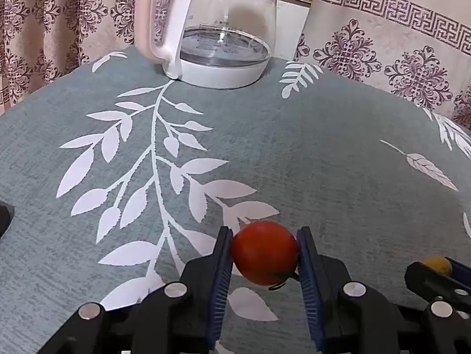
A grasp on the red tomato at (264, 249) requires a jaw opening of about 2.6cm.
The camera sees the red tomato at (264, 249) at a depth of 10.6cm.
